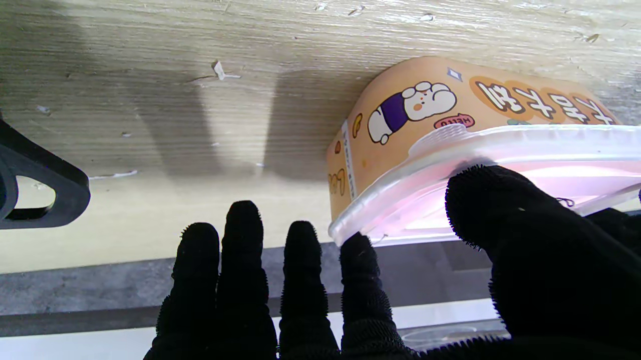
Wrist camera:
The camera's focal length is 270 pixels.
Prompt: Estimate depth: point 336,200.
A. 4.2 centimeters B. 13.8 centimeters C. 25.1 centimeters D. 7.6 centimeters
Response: B

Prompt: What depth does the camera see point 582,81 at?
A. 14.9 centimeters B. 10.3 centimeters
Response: A

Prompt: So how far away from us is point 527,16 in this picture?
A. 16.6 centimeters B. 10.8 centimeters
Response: B

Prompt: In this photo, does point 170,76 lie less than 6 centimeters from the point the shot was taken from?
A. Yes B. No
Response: B

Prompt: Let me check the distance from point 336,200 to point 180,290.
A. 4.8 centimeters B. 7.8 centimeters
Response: B

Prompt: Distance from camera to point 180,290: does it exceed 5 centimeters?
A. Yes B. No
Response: A

